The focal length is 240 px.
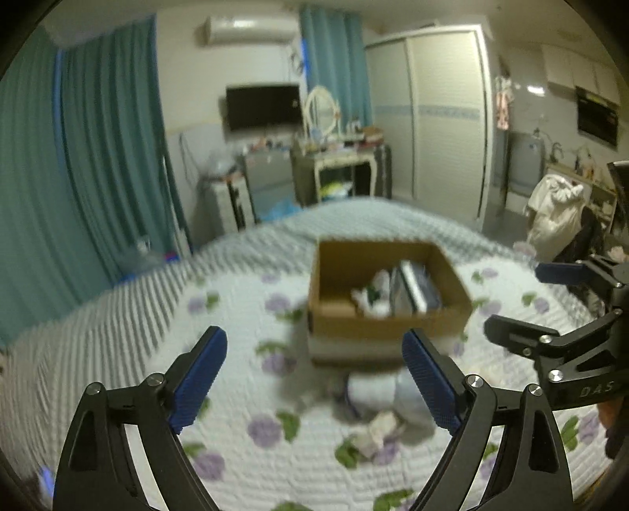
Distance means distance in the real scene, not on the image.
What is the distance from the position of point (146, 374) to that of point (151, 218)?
1943 millimetres

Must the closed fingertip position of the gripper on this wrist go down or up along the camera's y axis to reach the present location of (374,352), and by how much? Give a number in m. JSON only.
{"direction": "down", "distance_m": 0.077}

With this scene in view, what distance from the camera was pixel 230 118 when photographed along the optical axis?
1729 millimetres

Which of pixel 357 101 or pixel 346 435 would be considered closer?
pixel 346 435

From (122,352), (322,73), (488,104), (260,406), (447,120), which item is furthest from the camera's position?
(322,73)

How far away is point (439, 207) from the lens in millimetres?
2302

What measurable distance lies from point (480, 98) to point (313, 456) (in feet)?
8.292

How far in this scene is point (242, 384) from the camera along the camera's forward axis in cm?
30.4

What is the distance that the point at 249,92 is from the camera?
5.544 feet

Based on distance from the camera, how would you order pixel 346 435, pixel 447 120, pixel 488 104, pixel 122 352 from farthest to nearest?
1. pixel 447 120
2. pixel 488 104
3. pixel 122 352
4. pixel 346 435

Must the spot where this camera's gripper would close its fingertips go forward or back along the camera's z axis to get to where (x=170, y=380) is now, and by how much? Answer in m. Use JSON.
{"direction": "back", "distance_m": 0.060}

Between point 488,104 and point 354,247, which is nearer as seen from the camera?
point 354,247

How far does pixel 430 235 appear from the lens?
1.915 feet

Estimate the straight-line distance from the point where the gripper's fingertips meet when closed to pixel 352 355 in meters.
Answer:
0.192

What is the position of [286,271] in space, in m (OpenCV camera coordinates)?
(-0.052, 0.016, 0.504)

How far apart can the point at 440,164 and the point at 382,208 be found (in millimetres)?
1885

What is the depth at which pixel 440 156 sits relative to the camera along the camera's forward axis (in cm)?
203.2

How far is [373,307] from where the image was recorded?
387mm

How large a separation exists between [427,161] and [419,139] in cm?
25.7

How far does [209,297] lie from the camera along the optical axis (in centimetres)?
44.1

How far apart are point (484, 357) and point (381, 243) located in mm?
265

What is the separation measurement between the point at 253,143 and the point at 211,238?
95.6 cm

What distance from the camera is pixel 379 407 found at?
0.788ft

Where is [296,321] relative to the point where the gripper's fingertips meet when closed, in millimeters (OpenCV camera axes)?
(-25, 62, 272)

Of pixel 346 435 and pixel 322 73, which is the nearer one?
pixel 346 435

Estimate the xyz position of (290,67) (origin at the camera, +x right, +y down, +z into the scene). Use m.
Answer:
(-0.212, -1.953, 1.819)

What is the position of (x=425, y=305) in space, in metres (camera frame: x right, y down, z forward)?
(0.154, 0.056, 0.300)
